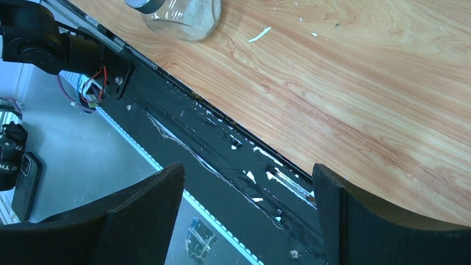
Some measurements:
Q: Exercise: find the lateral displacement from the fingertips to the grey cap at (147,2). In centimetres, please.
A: Left: 11.3 centimetres.
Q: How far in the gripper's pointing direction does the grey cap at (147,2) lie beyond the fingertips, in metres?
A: 0.206 metres.
